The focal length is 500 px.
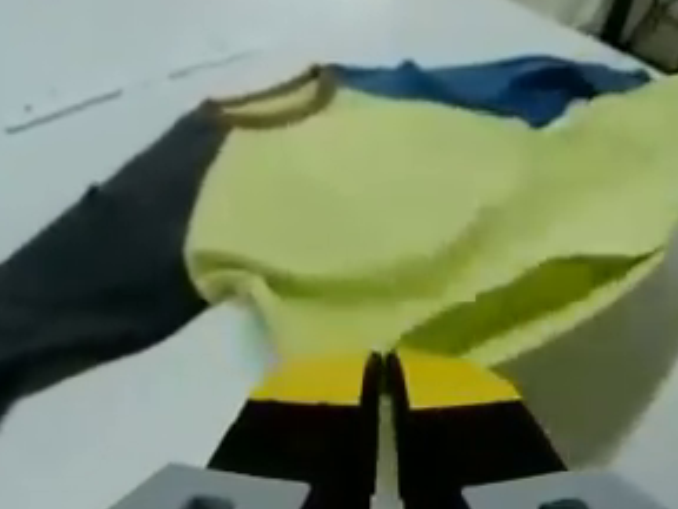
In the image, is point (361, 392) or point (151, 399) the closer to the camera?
point (361, 392)

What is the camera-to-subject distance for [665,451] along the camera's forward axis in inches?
9.17

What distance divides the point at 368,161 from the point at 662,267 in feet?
0.822

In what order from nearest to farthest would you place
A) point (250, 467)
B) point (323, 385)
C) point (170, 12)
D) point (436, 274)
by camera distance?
point (250, 467), point (323, 385), point (436, 274), point (170, 12)

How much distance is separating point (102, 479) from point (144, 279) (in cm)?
13.2

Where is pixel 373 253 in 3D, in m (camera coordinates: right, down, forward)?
(0.022, -0.001, 0.330)

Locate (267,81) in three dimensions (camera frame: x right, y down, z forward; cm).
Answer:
(-7.4, -17.0, 47.5)

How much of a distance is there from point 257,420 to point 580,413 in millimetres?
231

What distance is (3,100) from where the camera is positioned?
427 mm

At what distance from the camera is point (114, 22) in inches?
22.05

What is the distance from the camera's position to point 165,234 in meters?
0.332

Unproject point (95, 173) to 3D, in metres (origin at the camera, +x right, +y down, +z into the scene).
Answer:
(-0.198, -0.056, 0.368)

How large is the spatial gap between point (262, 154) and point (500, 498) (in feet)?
1.178

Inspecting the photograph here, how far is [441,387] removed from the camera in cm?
9.7

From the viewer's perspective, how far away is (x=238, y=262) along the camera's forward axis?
0.317 meters

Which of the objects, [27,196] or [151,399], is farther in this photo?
[27,196]

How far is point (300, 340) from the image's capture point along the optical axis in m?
0.282

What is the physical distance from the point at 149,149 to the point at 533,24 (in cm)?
56.3

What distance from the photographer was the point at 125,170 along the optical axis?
1.219ft

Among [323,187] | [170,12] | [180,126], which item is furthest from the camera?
[170,12]

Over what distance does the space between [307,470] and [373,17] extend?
0.632 meters

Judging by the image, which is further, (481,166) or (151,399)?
(481,166)

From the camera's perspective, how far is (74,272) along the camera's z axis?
0.301 m
